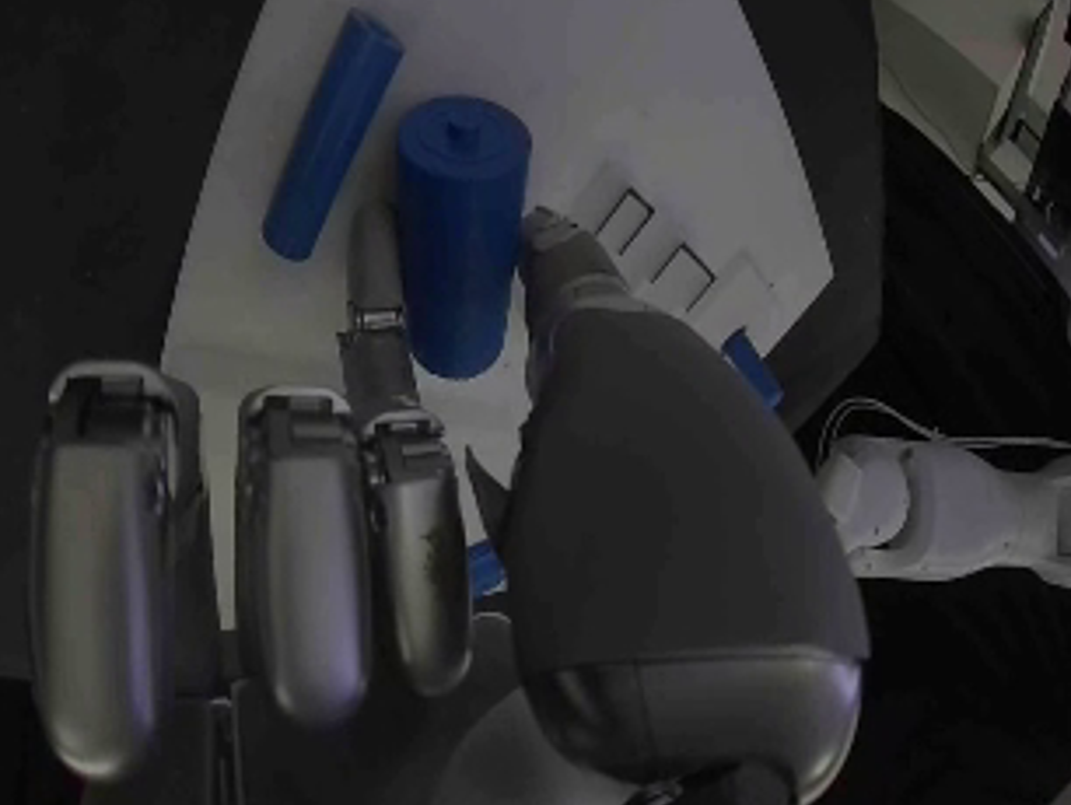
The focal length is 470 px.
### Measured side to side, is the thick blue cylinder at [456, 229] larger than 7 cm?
No.

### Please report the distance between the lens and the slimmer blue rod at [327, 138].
Roughly 4.0 in.

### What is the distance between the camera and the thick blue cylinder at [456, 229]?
Roughly 4.3 in.

